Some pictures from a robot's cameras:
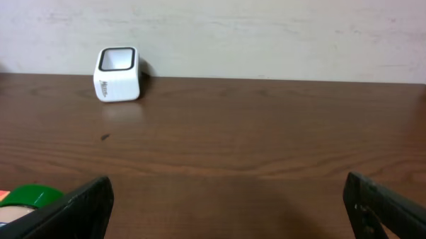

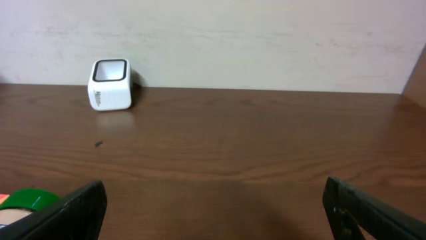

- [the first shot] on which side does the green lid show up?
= left
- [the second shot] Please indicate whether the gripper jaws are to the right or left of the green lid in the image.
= right
